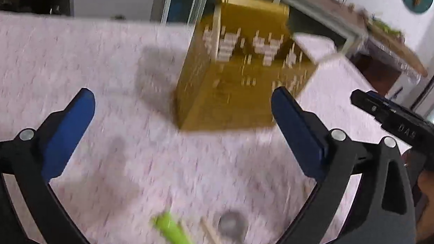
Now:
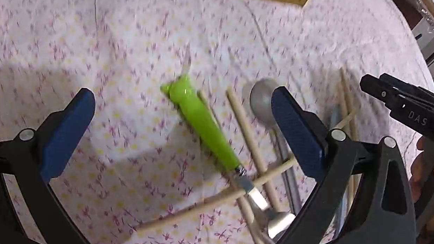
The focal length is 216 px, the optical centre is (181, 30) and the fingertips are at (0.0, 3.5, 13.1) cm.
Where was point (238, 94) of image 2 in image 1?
[210, 219]
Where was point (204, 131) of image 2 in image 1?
out of view
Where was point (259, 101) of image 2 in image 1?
[226, 225]
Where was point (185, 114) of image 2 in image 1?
[168, 236]
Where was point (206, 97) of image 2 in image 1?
[185, 225]
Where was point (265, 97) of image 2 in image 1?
[230, 222]
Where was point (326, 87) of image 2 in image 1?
[288, 201]
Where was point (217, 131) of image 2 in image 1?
out of view
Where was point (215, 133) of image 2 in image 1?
out of view
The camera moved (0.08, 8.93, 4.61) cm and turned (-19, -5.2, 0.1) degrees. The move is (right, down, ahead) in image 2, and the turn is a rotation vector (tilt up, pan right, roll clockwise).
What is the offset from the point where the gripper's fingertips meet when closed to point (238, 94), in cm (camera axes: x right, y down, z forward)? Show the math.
Same point in image 1: (210, 219)
Lens distortion: too large to triangulate
Depth by eye ≈ 17.1 cm
Right of the camera ≈ 4.7 cm
Down from the camera ≈ 5.4 cm
From the fingertips = (right, down, depth) - fingertips = (4.7, 5.4, 17.1) - (0.0, 3.5, 13.1) = (4.7, 1.9, 4.0) cm
Is that point where the fingertips would close? no
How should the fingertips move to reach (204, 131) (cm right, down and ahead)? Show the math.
Same point in image 1: out of view, so can't triangulate
Depth by eye ≈ 13.9 cm
Right of the camera ≈ 1.6 cm
Down from the camera ≈ 7.1 cm
From the fingertips = (right, down, depth) - fingertips = (1.6, 7.1, 13.9) - (0.0, 3.5, 13.1) = (1.6, 3.6, 0.8) cm
Is that point where the fingertips would close? no
